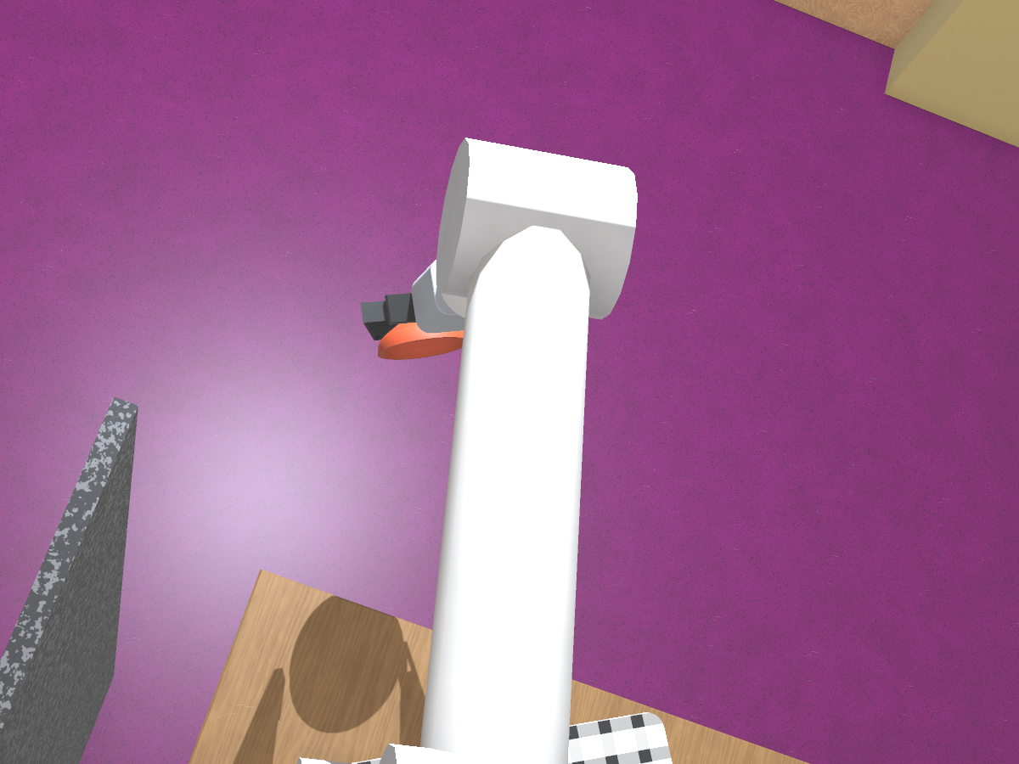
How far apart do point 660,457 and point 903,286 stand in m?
0.56

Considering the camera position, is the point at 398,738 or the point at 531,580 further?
the point at 398,738

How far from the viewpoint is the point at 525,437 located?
1.02m

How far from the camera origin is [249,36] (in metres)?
2.70

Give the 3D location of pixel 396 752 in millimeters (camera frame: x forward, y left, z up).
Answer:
(878, 59, -194)

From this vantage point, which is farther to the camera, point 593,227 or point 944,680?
point 944,680

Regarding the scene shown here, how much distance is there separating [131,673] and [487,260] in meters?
1.37

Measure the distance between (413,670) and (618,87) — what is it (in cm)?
149.3

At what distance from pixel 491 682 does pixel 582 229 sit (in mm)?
347

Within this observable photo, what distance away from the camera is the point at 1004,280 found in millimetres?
2875

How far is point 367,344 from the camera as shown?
2559 mm

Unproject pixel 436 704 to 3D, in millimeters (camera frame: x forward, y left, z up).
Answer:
(924, 40, -177)

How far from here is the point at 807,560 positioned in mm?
2602

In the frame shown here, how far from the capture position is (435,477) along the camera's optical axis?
2508 mm

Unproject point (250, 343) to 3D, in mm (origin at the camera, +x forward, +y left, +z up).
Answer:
(2516, 388, 58)

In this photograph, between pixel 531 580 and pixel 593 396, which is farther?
pixel 593 396

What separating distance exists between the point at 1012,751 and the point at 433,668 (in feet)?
6.09

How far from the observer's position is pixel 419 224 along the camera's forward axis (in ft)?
8.70

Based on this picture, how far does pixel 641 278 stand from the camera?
271.2cm

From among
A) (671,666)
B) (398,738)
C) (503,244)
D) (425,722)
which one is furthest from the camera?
(671,666)

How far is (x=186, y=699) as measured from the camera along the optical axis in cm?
230.9

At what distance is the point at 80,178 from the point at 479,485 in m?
1.71

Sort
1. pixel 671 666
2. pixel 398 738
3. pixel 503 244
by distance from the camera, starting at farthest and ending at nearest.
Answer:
pixel 671 666 > pixel 398 738 > pixel 503 244
